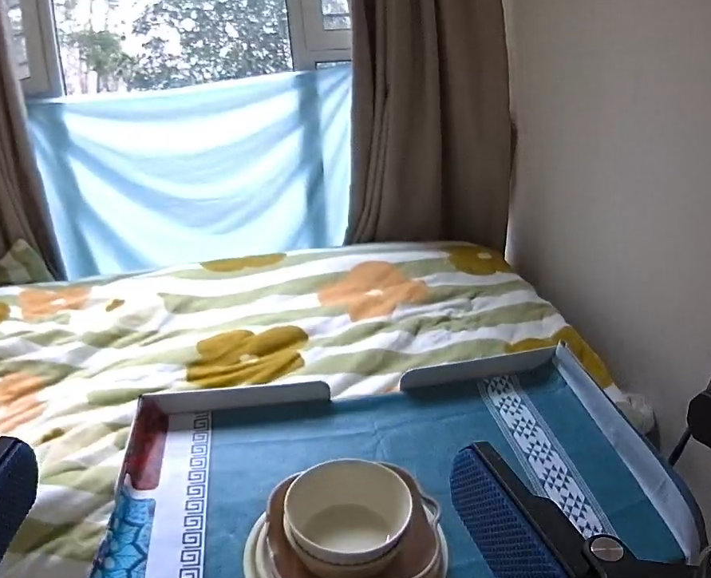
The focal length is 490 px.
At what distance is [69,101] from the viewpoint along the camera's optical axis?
141.1cm

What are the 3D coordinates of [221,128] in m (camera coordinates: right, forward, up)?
(-0.445, 1.592, 0.561)

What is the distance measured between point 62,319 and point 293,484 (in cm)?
104.0

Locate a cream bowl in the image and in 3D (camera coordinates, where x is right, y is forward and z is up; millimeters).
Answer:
(346, 519), at (0, 438, -220)

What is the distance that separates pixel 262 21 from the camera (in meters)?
1.510

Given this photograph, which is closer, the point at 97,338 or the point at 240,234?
the point at 97,338

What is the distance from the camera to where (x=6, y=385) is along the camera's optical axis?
0.914 metres

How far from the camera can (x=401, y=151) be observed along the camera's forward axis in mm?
1568

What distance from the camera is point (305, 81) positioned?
62.82 inches

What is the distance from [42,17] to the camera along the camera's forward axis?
1262mm

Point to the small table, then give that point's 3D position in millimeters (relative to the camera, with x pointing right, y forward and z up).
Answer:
(404, 437), at (70, 624, -191)

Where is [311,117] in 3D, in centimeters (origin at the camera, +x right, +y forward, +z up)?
(-13.6, 165.3, 60.0)

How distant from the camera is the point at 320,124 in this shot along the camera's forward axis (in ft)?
5.483

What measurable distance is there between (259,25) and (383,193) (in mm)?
724

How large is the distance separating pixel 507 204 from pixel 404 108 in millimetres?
479

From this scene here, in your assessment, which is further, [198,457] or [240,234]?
[240,234]

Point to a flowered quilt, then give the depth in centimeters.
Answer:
[128,350], 108.8 centimeters

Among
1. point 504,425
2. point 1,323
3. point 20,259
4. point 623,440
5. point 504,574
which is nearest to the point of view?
point 504,574

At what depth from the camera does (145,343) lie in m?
1.116

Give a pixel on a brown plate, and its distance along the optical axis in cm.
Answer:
(397, 572), 37.5 cm

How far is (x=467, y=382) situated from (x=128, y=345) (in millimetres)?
823
